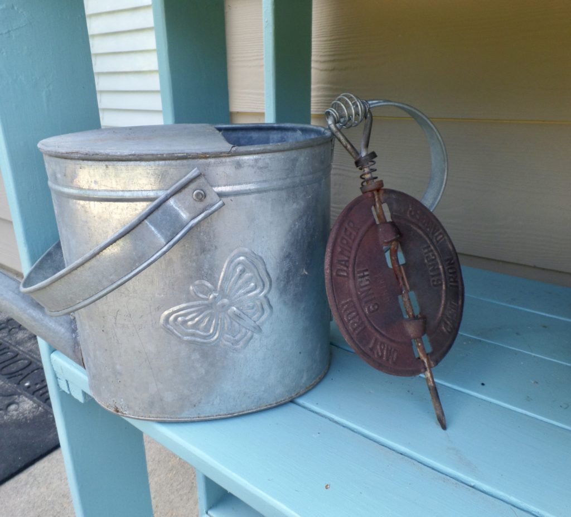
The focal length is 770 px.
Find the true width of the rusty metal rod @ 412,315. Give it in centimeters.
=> 0.7 centimeters
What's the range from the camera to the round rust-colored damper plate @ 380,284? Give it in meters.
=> 0.603 meters
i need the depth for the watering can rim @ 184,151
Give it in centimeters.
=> 54.8 centimeters
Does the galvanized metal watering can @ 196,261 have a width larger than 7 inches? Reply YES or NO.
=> YES
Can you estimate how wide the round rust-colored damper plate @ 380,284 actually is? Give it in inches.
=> 5.7 inches
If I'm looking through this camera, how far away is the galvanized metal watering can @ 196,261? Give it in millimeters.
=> 575 millimeters
